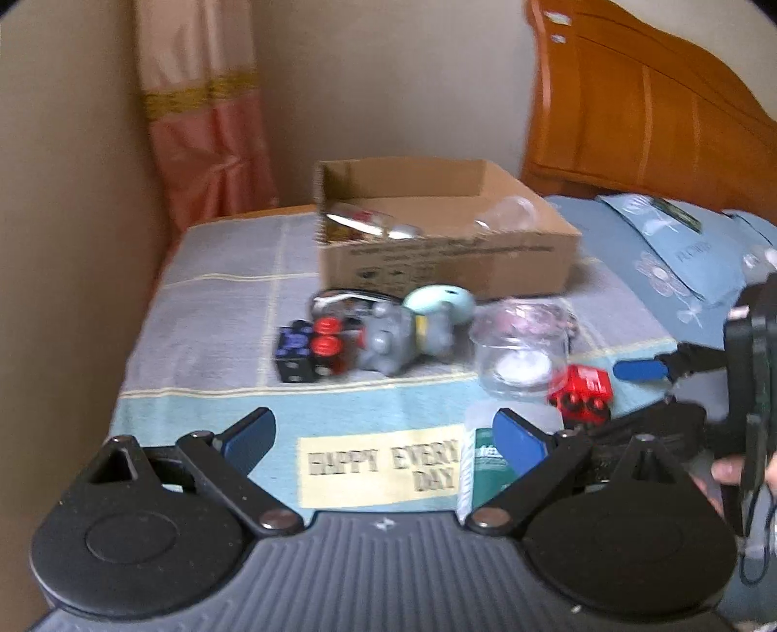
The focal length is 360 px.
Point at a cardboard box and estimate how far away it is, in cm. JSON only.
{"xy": [438, 196], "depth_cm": 50.8}
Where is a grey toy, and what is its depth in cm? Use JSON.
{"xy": [395, 334], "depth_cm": 26.0}
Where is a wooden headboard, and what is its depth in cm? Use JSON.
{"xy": [635, 108], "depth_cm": 68.0}
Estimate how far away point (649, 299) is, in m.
0.541
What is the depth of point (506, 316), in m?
0.301
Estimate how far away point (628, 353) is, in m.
0.297
